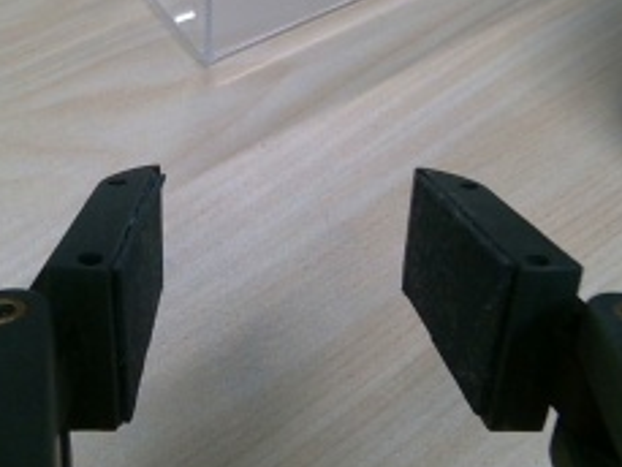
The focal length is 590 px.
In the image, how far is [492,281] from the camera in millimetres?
80

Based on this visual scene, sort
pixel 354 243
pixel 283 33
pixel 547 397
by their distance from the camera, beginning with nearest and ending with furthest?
pixel 547 397, pixel 354 243, pixel 283 33

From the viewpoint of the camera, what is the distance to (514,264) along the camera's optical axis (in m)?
0.077

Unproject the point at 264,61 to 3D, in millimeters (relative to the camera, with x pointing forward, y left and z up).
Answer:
(174, 14, 51)

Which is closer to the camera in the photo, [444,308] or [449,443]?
[444,308]

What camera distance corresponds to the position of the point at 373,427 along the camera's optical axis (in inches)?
5.00

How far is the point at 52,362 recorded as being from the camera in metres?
0.061

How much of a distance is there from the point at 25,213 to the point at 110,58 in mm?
55

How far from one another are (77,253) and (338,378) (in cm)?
7.3

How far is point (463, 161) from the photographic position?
16.7cm

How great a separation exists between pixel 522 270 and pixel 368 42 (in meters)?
0.127

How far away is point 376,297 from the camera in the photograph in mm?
142

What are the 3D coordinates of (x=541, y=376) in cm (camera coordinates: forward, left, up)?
(8.3, -3.0, -1.9)

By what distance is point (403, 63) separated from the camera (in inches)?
7.17

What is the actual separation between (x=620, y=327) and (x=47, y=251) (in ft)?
0.379

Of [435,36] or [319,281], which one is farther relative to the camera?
[435,36]

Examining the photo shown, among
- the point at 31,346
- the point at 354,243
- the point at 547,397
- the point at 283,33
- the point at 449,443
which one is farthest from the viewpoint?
the point at 283,33

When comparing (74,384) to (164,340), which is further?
(164,340)

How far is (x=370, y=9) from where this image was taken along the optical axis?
19.2 centimetres

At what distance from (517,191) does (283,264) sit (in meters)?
0.068

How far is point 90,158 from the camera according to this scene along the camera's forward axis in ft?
0.486

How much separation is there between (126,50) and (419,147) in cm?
9.0

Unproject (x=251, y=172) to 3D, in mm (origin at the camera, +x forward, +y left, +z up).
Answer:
(154, 16, 16)
